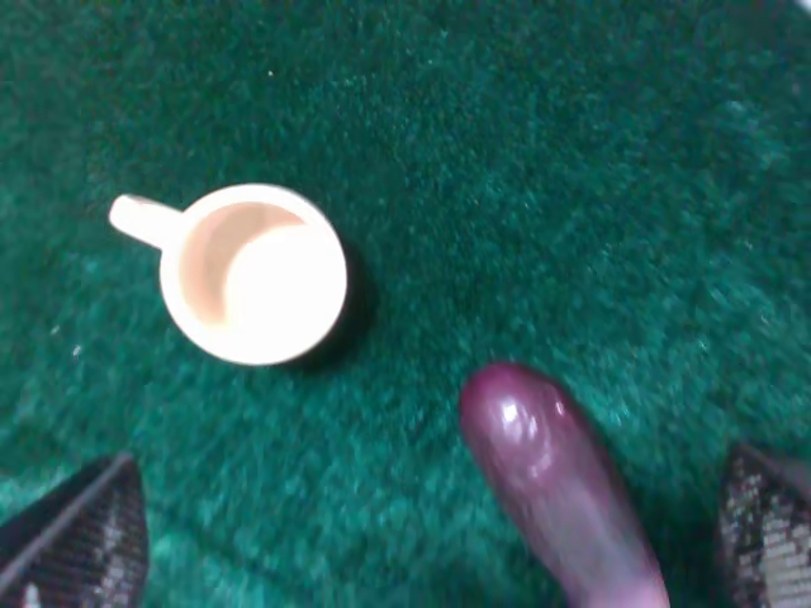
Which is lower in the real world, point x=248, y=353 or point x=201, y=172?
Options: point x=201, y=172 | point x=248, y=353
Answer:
point x=201, y=172
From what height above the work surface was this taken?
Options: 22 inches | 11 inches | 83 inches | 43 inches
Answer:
11 inches
